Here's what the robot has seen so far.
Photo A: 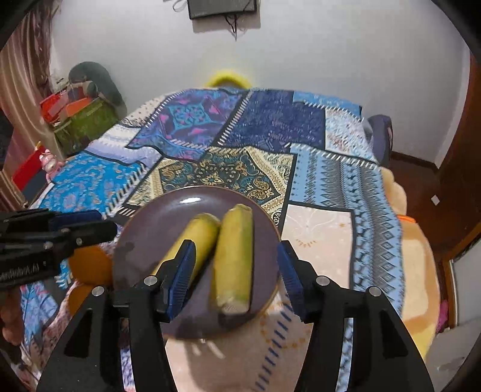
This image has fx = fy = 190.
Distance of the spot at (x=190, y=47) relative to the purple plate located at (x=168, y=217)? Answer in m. 1.194 meters
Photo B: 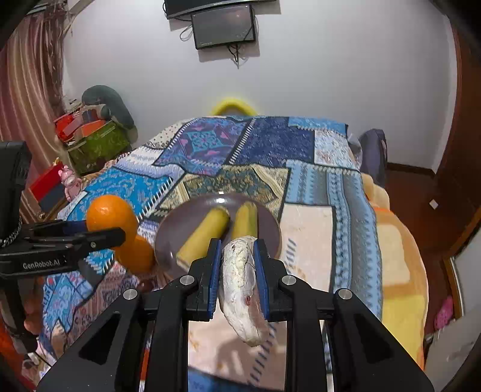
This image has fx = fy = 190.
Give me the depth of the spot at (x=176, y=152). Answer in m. 0.470 meters
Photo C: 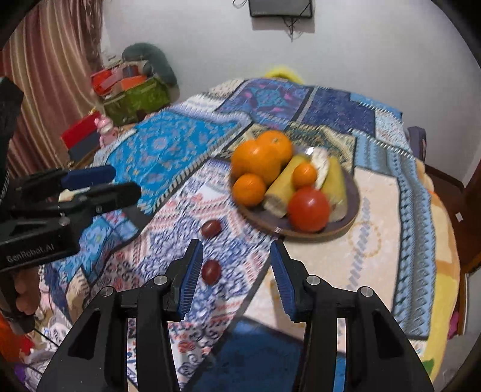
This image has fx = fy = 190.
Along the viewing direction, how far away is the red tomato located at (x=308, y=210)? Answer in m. 0.178 meters
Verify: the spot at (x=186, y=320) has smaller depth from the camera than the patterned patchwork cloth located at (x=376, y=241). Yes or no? Yes
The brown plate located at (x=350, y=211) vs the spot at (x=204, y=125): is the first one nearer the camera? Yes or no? Yes
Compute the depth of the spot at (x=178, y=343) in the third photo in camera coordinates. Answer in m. 0.132 meters
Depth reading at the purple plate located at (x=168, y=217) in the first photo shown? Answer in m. 0.232 meters
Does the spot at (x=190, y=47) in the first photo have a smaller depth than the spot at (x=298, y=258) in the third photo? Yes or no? No
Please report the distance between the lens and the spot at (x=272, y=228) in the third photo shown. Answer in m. 0.199 meters
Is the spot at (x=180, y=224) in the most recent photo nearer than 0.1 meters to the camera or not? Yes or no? No
